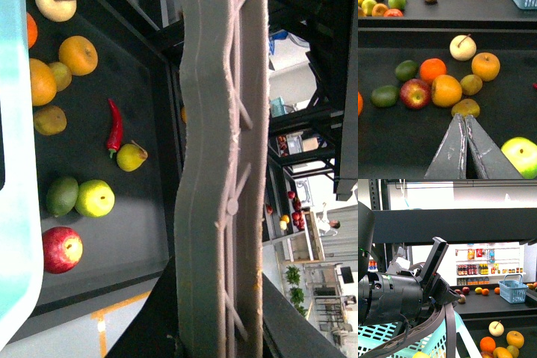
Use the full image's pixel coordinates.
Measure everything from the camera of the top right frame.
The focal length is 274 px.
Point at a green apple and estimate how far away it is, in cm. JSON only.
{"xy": [521, 157], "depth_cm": 52.4}
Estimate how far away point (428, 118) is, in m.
0.70
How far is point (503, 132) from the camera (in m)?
0.66
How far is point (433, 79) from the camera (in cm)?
78.5
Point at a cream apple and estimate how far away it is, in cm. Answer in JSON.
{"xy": [463, 48], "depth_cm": 90.4}
